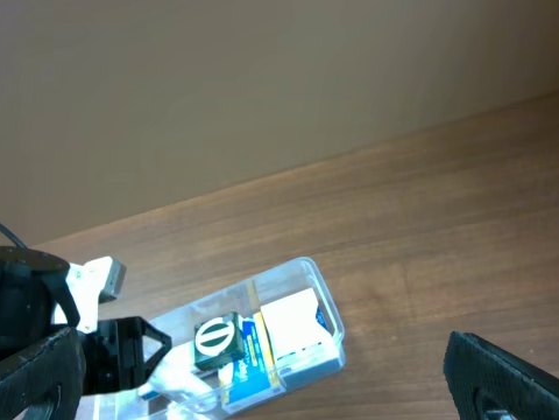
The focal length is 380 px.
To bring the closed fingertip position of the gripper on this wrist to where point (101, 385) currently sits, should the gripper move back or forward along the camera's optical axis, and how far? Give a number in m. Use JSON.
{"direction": "forward", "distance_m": 0.240}

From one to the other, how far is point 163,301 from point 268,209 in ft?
0.837

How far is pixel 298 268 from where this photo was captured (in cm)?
52.8

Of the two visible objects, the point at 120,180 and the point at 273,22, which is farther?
the point at 120,180

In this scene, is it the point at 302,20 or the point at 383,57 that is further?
the point at 383,57

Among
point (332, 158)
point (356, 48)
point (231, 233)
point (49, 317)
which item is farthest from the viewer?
point (332, 158)

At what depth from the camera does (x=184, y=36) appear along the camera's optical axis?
59.0 centimetres

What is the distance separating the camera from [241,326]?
1.722 feet

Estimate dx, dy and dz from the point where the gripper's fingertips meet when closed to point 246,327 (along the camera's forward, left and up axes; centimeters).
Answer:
(43.3, 4.5, -12.9)

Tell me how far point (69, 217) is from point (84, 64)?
1.274 ft

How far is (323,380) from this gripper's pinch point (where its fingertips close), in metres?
0.440

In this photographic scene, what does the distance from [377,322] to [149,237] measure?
0.499 metres

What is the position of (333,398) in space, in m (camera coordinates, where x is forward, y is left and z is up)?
(0.471, -0.067, -0.235)

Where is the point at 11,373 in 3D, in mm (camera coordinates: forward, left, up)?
(67, 49, -30)

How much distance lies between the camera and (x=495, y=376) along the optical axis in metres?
0.077

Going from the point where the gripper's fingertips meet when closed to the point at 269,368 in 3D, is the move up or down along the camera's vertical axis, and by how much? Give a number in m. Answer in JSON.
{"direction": "down", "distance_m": 0.166}

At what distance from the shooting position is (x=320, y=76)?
2.147ft

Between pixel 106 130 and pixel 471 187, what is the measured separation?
0.652 m

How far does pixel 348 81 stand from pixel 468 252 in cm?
34.5

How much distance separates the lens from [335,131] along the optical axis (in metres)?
0.737

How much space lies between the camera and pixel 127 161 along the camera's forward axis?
75.5 cm

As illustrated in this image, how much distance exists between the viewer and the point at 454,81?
67.8 centimetres

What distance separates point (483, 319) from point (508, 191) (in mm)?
226

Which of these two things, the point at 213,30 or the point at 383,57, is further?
the point at 383,57

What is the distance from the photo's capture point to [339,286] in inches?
22.61

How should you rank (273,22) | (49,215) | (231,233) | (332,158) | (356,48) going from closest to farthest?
(273,22) < (356,48) < (231,233) < (332,158) < (49,215)

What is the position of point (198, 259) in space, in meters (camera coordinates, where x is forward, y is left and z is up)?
(0.704, 0.151, -0.092)
